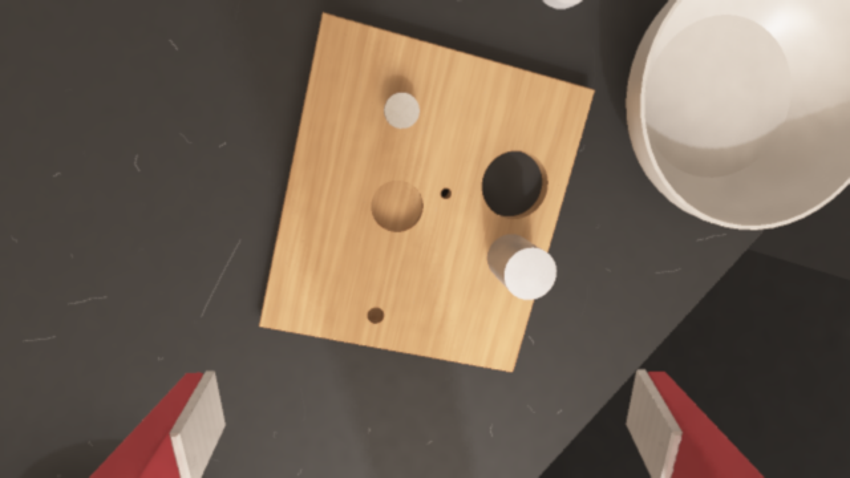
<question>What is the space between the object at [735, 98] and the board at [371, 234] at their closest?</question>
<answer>1.7 cm</answer>
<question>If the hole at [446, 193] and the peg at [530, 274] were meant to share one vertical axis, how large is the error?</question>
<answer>5.0 cm</answer>
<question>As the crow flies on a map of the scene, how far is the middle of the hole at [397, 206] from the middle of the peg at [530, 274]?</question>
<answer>6.7 cm</answer>
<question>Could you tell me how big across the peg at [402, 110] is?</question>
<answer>1.7 cm</answer>
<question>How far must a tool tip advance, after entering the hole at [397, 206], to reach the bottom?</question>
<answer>0.7 cm</answer>
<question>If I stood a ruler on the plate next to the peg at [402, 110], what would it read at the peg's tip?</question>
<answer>0.9 cm</answer>
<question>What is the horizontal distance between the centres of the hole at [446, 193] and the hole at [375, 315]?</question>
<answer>7.5 cm</answer>
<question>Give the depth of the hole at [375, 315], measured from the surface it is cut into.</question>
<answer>0.7 cm</answer>
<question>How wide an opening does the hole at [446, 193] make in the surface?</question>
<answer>0.6 cm</answer>
